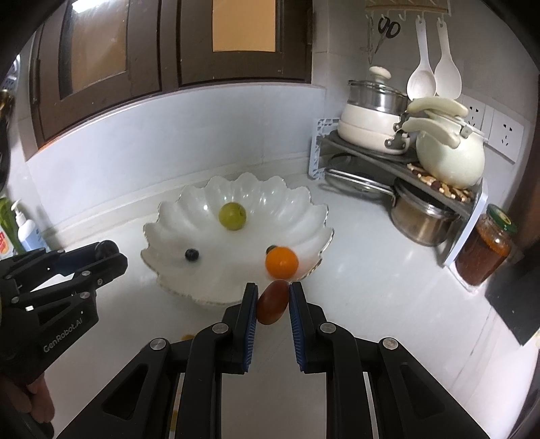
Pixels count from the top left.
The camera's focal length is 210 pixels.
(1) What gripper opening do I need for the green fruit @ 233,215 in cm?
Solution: 4.8 cm, roughly.
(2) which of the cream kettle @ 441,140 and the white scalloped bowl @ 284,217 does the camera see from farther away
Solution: Farther: the white scalloped bowl
